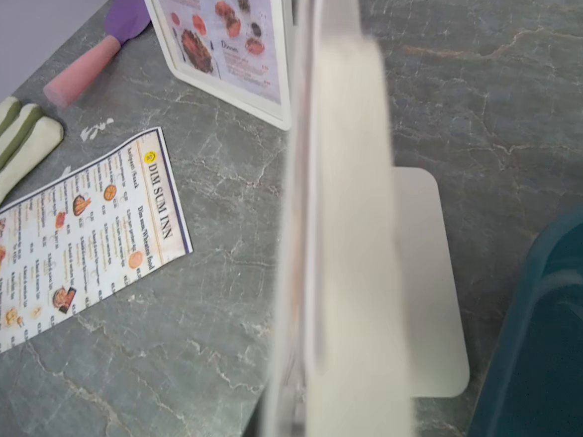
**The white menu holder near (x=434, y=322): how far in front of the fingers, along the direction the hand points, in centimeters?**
10.1 cm

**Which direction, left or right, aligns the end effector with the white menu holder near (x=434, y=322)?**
right

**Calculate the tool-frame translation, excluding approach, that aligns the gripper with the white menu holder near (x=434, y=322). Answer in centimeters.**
8.1 cm to the right / 8.0 cm down

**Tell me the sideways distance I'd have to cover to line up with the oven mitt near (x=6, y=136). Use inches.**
13.0 in to the left

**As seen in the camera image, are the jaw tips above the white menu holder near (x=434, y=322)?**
no

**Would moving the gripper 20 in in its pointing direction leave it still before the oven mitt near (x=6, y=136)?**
no

